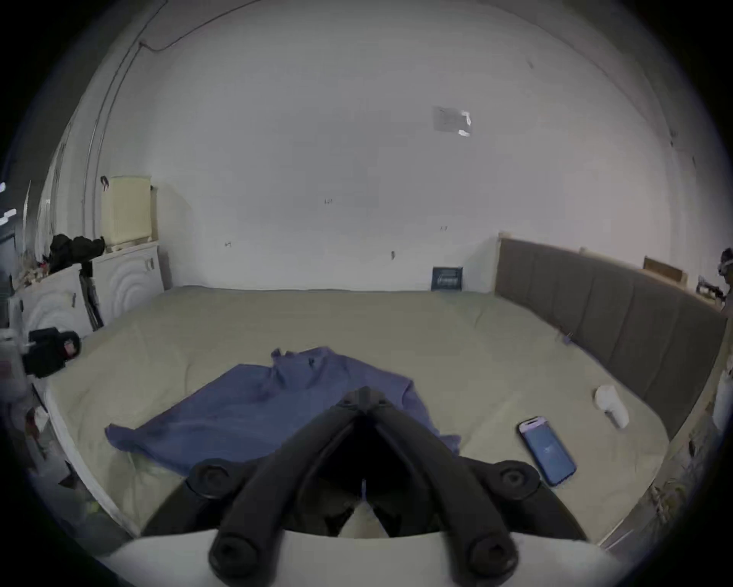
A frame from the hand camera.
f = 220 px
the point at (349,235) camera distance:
44 in
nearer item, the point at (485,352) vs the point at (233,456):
The point at (233,456)
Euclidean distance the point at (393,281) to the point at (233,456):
42 in
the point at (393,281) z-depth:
46 in
